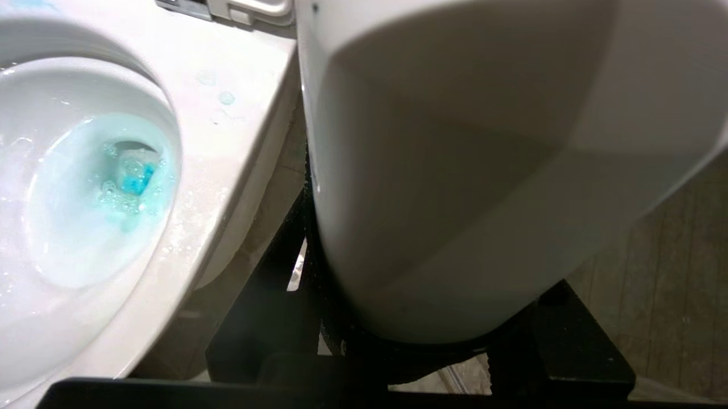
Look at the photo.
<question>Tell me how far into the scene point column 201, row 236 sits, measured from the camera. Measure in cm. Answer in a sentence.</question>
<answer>The distance between the lens and point column 201, row 236 is 35.5 cm.</answer>
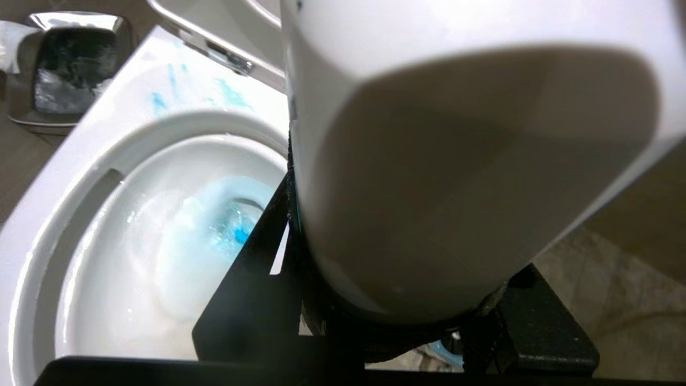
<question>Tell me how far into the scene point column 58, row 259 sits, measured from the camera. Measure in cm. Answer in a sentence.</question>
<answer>The distance between the lens and point column 58, row 259 is 40.1 cm.</answer>
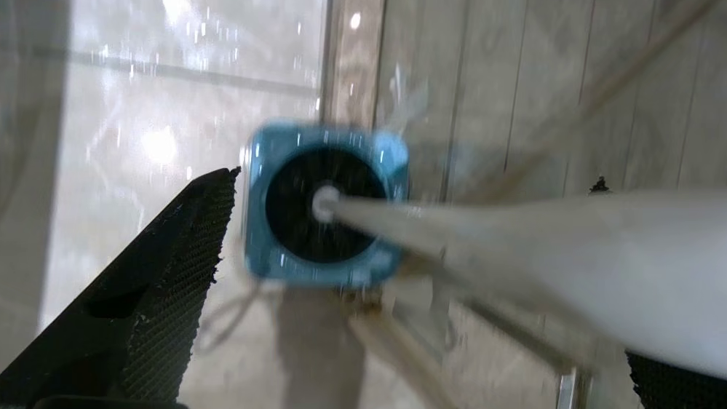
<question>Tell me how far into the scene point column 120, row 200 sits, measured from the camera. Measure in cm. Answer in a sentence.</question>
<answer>The distance between the lens and point column 120, row 200 is 42.1 cm.</answer>
